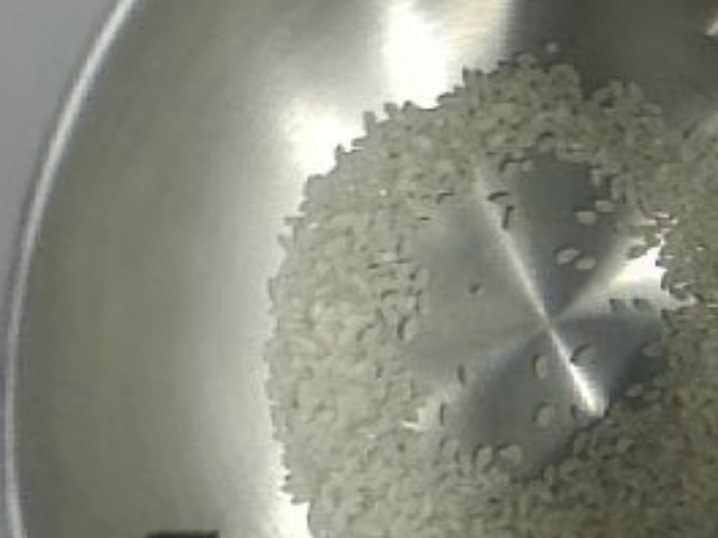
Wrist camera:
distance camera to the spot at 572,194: 285 millimeters
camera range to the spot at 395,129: 276 millimeters
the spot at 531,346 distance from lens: 286 millimeters
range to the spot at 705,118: 282 millimeters
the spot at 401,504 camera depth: 283 millimeters
